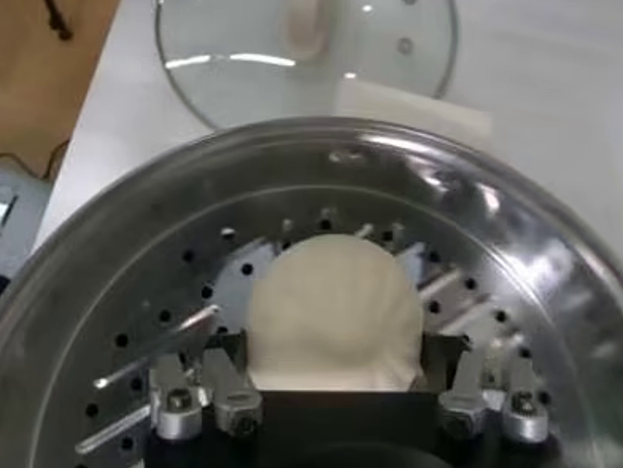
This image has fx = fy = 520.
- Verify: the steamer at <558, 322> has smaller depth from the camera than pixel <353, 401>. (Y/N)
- N
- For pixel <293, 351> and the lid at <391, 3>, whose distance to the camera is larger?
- the lid at <391, 3>
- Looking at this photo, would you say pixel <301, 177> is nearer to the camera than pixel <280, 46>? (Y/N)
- Y
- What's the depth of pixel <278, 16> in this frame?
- 48.9 centimetres
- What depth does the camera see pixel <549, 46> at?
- 49.5 centimetres
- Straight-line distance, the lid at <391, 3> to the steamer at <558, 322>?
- 37.0 centimetres
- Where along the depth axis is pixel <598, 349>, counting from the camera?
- 22.4 centimetres
